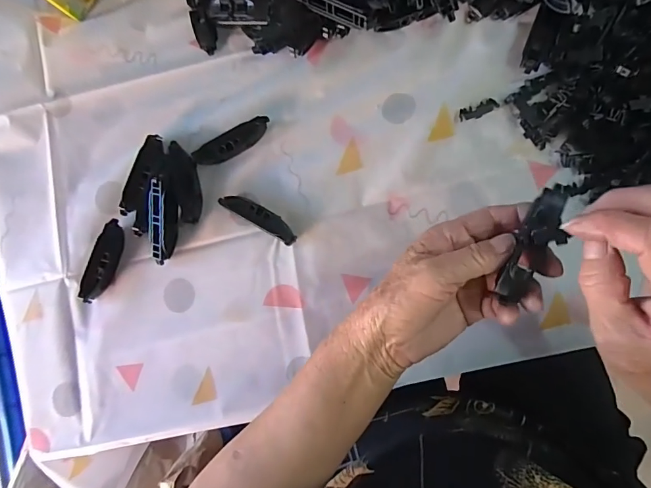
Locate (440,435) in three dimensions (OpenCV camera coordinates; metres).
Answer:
(0.100, 0.166, 0.349)

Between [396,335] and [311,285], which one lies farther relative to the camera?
[311,285]

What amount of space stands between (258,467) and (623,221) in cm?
26.2

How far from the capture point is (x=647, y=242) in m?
0.178

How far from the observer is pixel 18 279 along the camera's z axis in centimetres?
44.4

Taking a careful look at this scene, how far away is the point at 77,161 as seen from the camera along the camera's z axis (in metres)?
0.440

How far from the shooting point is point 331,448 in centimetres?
28.5

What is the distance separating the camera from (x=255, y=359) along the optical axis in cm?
38.4

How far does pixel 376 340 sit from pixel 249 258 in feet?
0.575

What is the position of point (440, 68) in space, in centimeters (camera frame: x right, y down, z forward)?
(10.7, -16.2, 37.2)

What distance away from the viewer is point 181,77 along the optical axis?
42.5cm

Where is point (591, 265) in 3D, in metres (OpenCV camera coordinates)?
(0.143, 0.011, 0.209)

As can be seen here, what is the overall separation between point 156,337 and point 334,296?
0.579 ft

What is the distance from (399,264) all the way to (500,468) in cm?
18.4

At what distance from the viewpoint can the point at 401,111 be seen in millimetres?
375

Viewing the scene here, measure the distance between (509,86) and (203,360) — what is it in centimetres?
37.5

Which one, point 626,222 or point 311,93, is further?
point 311,93

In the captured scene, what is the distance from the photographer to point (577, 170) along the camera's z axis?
336 millimetres

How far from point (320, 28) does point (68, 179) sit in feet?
0.966

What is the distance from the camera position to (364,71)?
39.1cm

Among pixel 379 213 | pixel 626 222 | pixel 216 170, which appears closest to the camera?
pixel 626 222

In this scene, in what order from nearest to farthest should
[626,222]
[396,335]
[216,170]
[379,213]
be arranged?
1. [626,222]
2. [396,335]
3. [379,213]
4. [216,170]

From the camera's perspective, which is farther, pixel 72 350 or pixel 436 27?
pixel 72 350
